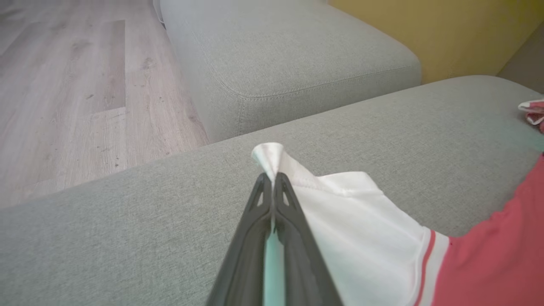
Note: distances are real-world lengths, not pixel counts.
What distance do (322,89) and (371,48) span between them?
0.20m

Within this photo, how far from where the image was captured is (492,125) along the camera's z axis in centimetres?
27.6

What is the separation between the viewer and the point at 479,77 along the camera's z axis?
16.69 inches

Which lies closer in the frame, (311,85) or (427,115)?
(427,115)

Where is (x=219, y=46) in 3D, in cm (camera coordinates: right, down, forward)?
(-12.3, -27.4, 48.6)

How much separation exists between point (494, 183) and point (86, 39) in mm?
2112

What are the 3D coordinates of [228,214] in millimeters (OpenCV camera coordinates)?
(-38, 46, 184)

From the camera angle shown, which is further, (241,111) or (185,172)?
(241,111)

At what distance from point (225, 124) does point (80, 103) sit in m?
0.94

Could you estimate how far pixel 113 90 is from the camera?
973mm

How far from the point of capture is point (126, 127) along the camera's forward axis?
0.81 m

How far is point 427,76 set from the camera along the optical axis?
1.906 ft

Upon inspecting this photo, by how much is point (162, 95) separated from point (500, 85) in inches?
44.34

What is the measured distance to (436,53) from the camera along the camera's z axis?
54.3 cm

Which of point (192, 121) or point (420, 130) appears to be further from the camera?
point (192, 121)

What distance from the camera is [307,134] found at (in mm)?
266

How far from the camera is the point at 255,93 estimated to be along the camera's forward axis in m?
0.39
